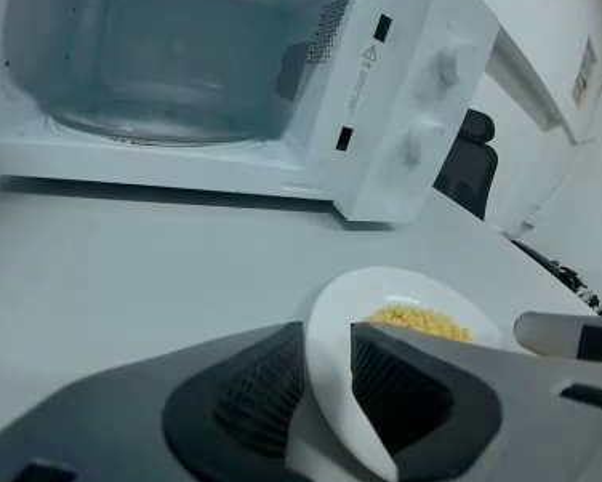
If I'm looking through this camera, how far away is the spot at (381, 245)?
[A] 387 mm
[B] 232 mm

B

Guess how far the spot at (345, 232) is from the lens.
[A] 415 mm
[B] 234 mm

B

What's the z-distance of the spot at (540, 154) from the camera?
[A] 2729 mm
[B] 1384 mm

B

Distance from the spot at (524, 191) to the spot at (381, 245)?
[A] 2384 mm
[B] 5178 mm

A

